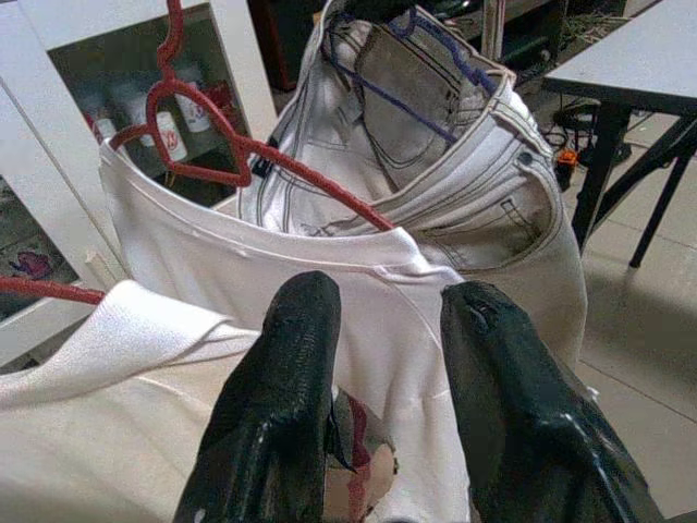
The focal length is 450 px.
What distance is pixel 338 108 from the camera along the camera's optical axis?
0.43m

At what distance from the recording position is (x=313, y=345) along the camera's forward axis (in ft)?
0.24

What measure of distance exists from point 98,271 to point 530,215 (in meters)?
0.66

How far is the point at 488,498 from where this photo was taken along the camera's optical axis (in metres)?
0.07

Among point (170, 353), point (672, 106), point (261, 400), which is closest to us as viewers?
point (261, 400)

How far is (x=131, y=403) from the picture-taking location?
0.22 m

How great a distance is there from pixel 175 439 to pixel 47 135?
0.54m

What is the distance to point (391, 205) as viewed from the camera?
0.31 metres

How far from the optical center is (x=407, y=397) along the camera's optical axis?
0.29 meters

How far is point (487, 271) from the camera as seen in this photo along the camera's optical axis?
0.35 metres

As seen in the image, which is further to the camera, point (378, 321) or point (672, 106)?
point (672, 106)

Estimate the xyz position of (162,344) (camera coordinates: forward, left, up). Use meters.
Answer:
(0.191, 0.083, -0.035)

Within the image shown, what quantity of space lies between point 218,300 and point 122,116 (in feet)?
1.85

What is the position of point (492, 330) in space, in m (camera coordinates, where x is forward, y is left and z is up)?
(0.075, -0.024, -0.011)

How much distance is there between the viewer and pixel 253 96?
0.76 m

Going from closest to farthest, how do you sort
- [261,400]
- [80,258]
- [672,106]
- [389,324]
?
1. [261,400]
2. [389,324]
3. [672,106]
4. [80,258]

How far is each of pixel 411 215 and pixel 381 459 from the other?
16.6 cm

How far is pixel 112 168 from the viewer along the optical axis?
1.164 feet

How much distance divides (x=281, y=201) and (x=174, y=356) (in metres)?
0.28

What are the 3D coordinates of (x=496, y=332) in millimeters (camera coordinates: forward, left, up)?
(74, -24, -12)

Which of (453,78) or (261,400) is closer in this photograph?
(261,400)

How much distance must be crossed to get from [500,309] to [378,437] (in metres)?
0.23

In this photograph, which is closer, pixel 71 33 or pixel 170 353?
pixel 170 353
